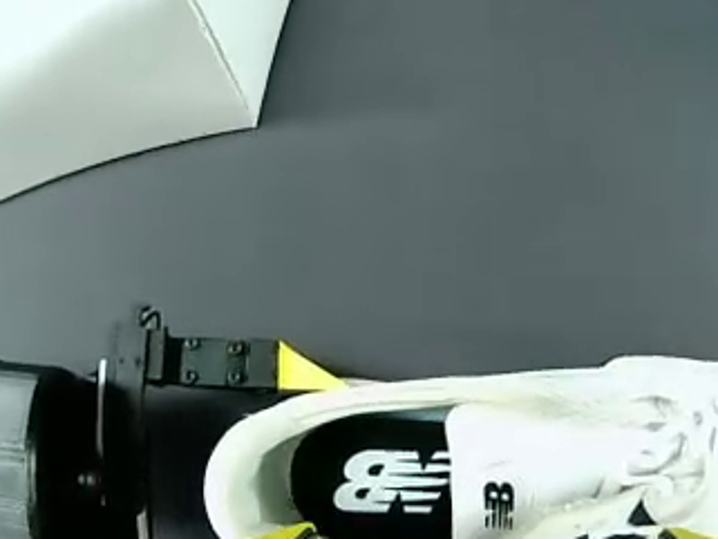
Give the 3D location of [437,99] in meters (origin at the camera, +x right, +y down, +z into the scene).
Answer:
(0.046, -0.115, 0.299)

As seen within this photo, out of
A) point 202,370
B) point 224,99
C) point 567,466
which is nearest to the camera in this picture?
point 567,466

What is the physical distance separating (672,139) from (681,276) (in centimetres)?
10.5

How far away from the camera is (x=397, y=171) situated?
284 millimetres

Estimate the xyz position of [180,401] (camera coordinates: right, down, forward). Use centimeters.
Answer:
(-11.0, 7.1, 26.0)

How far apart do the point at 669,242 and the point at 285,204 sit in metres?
0.238

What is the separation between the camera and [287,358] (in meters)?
0.201

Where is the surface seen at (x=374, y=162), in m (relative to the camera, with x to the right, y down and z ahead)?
(0.007, -0.067, 0.289)

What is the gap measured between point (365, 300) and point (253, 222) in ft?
0.292

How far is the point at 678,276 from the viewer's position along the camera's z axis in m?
0.237

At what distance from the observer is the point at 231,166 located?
0.306 m

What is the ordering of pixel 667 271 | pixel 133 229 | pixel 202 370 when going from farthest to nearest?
1. pixel 133 229
2. pixel 667 271
3. pixel 202 370

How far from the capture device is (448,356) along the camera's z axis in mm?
243

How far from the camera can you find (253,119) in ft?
1.008

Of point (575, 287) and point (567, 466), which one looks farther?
point (575, 287)

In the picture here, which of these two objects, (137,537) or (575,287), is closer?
(137,537)

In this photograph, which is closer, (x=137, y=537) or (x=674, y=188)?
(x=137, y=537)

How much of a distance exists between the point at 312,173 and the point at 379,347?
0.118 m

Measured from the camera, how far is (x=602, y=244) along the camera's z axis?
0.250 m

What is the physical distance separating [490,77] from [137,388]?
0.919 feet

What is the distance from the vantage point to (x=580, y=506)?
0.494 feet

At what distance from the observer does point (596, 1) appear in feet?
1.049

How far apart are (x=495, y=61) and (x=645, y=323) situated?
0.207 metres
